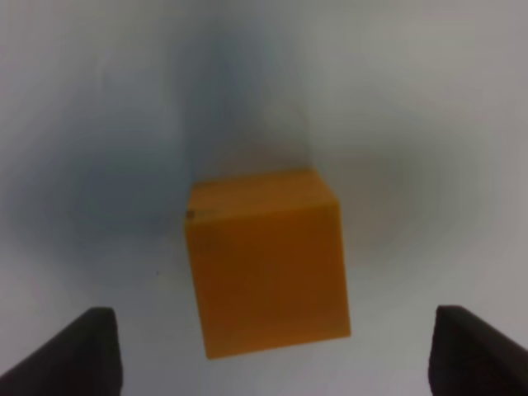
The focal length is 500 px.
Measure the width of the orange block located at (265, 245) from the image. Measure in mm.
41 millimeters

